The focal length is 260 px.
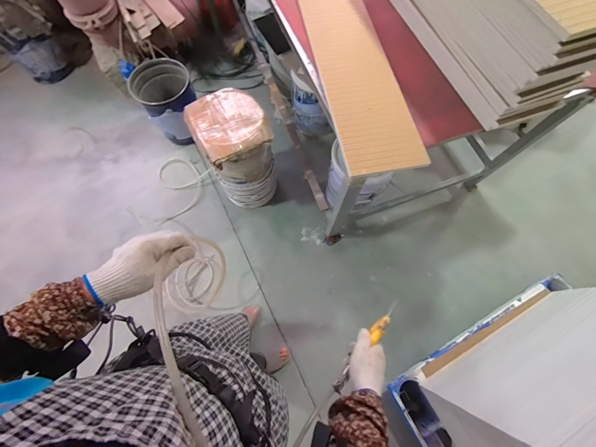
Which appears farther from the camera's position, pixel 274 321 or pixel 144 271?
pixel 274 321

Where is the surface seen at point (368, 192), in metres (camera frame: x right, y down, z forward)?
(0.315, -0.138, 1.167)

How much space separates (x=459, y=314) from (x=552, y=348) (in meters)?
0.42

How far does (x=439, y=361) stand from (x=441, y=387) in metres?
0.17

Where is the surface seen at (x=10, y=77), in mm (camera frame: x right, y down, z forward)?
(-1745, -885, 1580)

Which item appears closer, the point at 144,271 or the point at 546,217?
the point at 144,271

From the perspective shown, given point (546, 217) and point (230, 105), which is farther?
point (546, 217)

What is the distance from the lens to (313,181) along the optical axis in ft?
3.98

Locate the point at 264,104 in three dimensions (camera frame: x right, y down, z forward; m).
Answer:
(-0.214, -0.764, 1.666)

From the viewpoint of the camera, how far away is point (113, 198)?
1.45 meters

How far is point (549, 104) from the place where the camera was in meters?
0.69

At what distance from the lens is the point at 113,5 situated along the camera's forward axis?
1227mm

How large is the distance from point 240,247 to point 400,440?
109.7 cm

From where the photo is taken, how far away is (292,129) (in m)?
1.28

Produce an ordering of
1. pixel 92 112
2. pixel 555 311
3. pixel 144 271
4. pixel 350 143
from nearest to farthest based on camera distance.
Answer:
1. pixel 144 271
2. pixel 350 143
3. pixel 555 311
4. pixel 92 112

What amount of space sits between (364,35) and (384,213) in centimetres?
83.3

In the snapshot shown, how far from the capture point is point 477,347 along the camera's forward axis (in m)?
1.00

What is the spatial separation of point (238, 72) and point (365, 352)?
1.72 meters

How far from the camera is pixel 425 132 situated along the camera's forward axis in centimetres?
72.2

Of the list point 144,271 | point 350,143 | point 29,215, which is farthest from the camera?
point 29,215

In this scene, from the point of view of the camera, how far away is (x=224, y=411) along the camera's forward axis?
356 mm

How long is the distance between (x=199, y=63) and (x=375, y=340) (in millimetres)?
1838

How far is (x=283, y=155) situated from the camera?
1.48 meters
